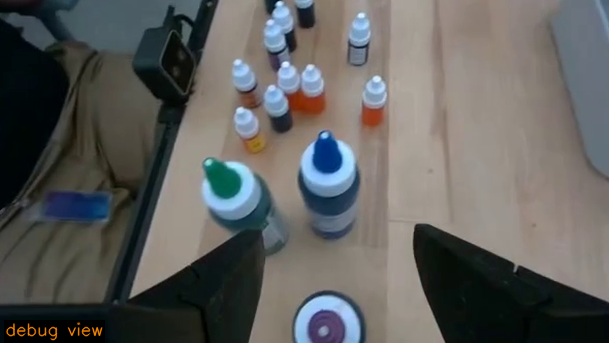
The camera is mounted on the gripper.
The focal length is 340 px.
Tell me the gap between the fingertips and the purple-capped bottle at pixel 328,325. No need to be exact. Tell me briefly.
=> Straight-line range from the fingertips to the purple-capped bottle at pixel 328,325: 0.05 m.
